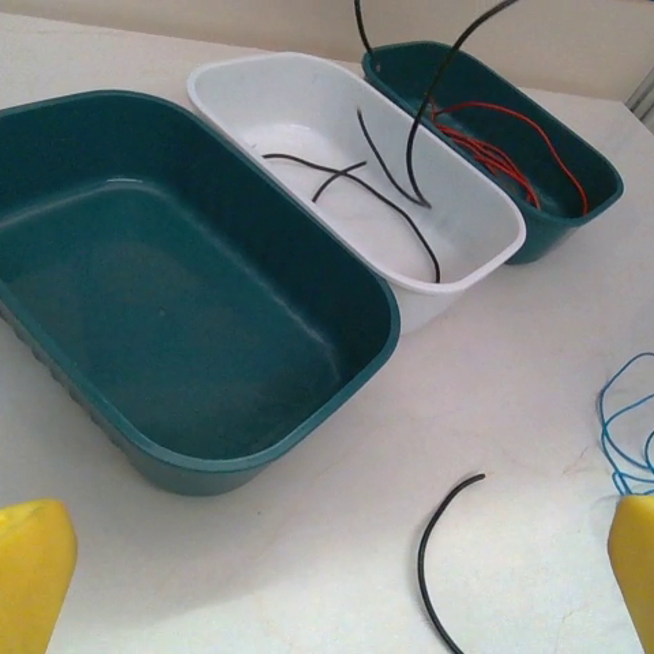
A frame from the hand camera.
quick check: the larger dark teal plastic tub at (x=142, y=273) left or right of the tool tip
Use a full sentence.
In the photo, the larger dark teal plastic tub at (x=142, y=273) is found to the left of the gripper.
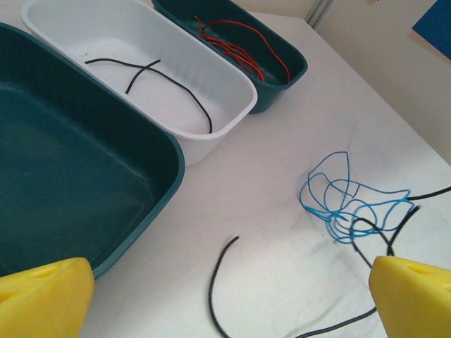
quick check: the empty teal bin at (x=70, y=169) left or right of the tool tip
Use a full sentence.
In the photo, the empty teal bin at (x=70, y=169) is found to the left of the gripper.
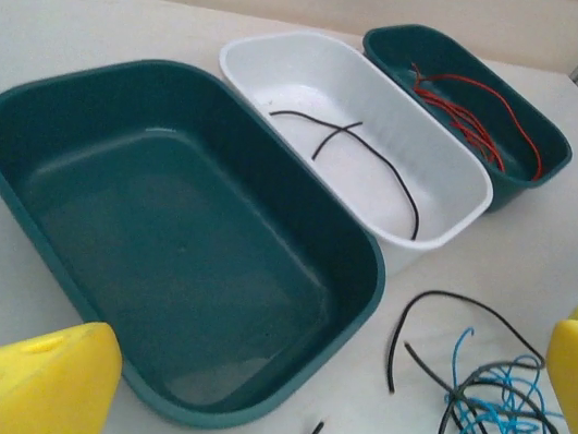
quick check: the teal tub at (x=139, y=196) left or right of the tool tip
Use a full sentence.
In the photo, the teal tub at (x=139, y=196) is found to the left of the gripper.
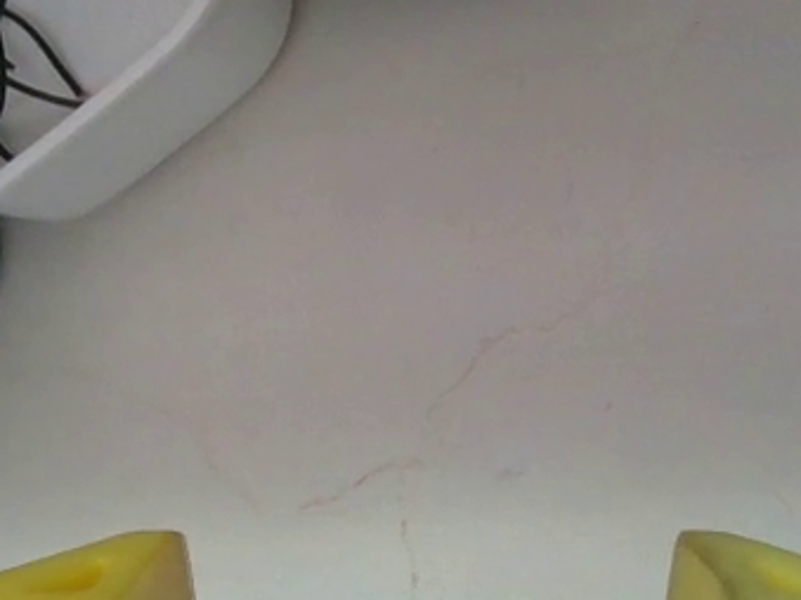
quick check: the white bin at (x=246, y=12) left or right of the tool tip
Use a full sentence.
In the photo, the white bin at (x=246, y=12) is found to the left of the gripper.
